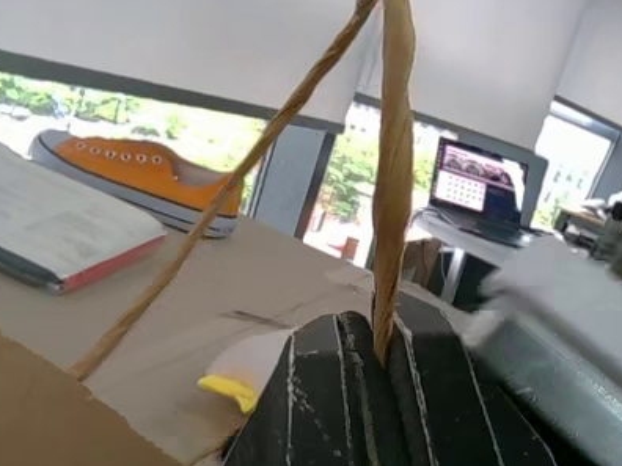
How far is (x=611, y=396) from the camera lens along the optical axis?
93 mm

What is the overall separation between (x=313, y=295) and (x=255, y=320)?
4.80 inches

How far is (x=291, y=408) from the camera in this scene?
6.5 centimetres

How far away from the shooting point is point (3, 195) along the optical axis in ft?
1.783

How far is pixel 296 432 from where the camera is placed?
62 mm

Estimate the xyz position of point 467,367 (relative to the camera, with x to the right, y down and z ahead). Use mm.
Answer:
(18, 15, 70)

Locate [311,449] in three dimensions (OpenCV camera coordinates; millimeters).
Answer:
(0, 21, 60)

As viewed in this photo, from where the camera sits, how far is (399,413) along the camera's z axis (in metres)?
0.066

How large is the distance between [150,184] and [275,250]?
0.164 meters

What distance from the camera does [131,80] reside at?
0.988 metres

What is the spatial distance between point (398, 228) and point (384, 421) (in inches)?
0.97

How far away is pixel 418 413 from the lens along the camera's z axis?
0.207ft

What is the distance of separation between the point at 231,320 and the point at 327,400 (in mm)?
455

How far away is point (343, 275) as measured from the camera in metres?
0.730
